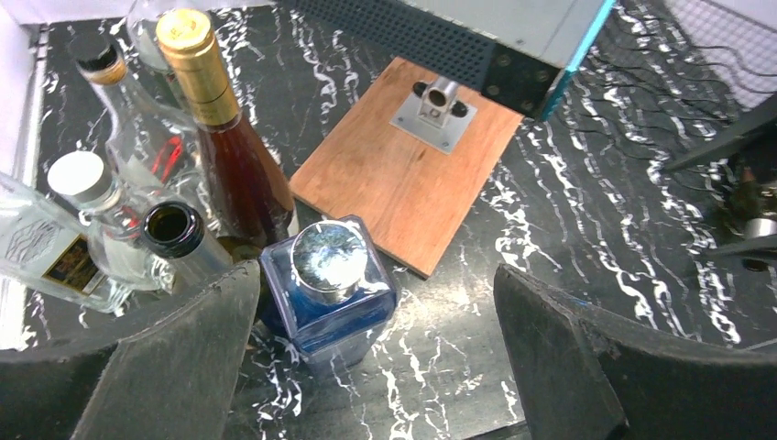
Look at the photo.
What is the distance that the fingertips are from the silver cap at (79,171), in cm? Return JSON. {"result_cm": 22.6}
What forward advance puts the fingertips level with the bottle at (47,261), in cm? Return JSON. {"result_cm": 10.0}
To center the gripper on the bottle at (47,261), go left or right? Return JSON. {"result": "left"}
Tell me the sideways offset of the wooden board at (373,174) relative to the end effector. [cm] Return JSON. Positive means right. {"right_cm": -0.8}
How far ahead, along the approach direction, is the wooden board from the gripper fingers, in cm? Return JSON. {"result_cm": 31.3}
